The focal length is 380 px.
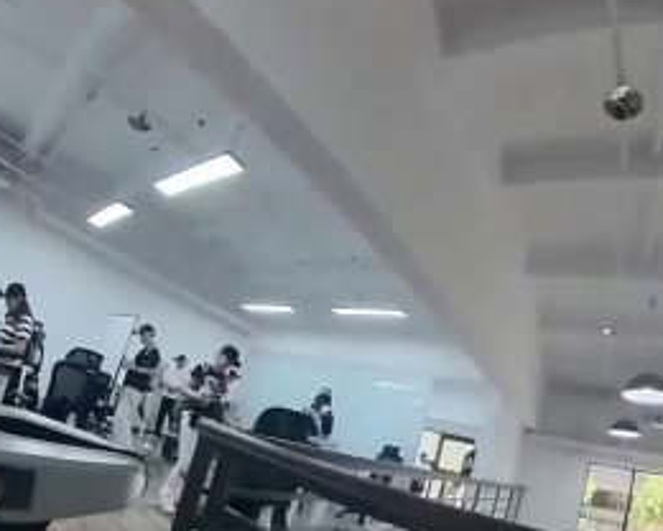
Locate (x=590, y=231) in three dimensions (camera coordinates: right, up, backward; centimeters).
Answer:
(259.5, 43.8, -349.6)

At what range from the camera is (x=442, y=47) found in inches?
93.91

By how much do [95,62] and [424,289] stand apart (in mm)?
3779

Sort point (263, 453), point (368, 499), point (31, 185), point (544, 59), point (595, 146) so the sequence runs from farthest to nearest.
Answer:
point (31, 185), point (595, 146), point (544, 59), point (263, 453), point (368, 499)

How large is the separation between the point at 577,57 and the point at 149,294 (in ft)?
21.39

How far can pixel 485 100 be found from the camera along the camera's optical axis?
278.8cm

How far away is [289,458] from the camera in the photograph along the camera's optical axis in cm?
96.2

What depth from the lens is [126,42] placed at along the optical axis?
3134mm

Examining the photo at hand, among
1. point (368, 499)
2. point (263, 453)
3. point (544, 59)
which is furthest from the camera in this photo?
point (544, 59)

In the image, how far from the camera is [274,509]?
1.66 metres

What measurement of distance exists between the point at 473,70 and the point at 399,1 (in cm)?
87.8

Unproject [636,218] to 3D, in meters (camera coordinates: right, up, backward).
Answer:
(2.816, 0.557, -3.072)

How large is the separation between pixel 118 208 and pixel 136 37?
2677 mm

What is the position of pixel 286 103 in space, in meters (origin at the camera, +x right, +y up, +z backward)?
(-0.162, 0.594, -1.397)

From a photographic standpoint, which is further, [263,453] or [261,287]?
[261,287]

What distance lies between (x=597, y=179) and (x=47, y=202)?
23.633 ft

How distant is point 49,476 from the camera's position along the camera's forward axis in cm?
12.0

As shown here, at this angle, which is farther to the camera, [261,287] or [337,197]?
[261,287]

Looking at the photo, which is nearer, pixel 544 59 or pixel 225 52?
pixel 225 52

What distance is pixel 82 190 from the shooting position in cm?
587.4

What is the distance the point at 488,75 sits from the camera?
8.449 ft

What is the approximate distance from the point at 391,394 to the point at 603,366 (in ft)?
10.77

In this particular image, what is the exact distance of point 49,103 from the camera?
13.362 ft
